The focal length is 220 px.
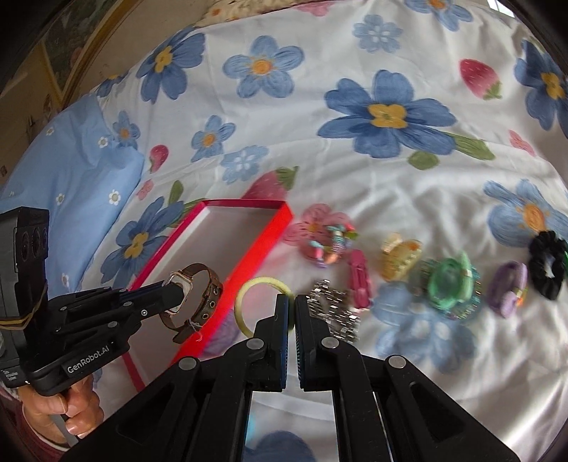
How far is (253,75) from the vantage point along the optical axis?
384 millimetres

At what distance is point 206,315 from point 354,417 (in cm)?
12.0

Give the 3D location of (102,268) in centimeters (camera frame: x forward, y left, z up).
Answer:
(42.1, 48.9, -6.4)

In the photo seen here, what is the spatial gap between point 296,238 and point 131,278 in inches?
13.14

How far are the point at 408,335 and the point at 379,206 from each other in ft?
0.497

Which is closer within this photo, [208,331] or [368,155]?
[208,331]

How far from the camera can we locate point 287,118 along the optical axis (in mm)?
436

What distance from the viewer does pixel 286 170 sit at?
35.8 cm

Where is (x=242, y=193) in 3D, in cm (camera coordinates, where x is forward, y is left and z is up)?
(39.2, 8.4, 9.3)

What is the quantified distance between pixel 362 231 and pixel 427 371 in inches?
6.28

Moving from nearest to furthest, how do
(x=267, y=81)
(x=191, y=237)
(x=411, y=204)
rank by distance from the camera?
1. (x=411, y=204)
2. (x=191, y=237)
3. (x=267, y=81)

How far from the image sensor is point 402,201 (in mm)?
234

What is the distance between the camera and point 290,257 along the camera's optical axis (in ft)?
0.816

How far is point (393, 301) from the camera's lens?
0.566ft

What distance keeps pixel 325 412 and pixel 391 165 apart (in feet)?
0.974

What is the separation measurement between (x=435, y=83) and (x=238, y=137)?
1.579 feet

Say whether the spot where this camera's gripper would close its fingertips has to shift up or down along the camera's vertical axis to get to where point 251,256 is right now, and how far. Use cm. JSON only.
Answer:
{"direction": "up", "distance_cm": 2.3}

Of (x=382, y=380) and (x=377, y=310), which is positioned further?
(x=377, y=310)

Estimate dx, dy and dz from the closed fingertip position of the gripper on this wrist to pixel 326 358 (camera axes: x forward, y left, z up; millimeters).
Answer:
(-56, -13, -6)

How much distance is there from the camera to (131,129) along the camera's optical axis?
0.545 m

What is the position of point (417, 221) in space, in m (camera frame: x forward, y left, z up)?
(0.211, -0.143, 0.024)

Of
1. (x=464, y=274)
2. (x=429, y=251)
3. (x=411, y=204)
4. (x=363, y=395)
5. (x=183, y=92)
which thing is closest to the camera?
(x=363, y=395)

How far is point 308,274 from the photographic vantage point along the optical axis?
226mm

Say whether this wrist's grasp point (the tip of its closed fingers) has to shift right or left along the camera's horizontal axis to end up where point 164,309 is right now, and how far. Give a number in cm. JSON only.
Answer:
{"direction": "left", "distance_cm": 9.1}

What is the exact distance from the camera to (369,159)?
0.977 ft

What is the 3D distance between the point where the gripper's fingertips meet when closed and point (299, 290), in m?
0.089

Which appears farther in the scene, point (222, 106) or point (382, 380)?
point (222, 106)
